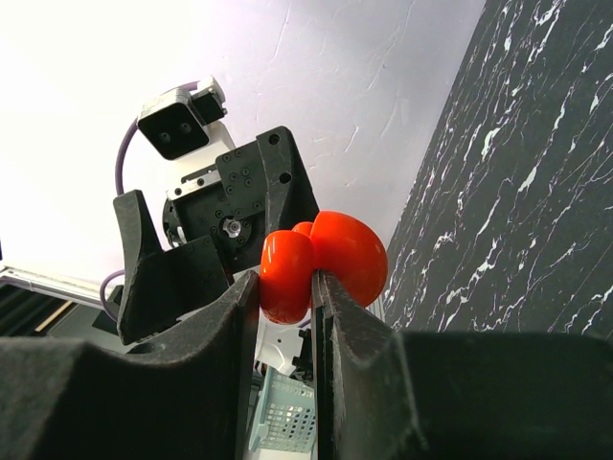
Input: Can you tell how much farther the camera is from pixel 64,252 than from pixel 277,41?
Output: approximately 263 mm
Input: Can you tell how much farther the camera is from pixel 329,316 than from pixel 107,440?
Output: approximately 59 mm
Input: Can you tell how much farther the camera is from pixel 407,106 than from pixel 549,103?
Output: approximately 367 mm
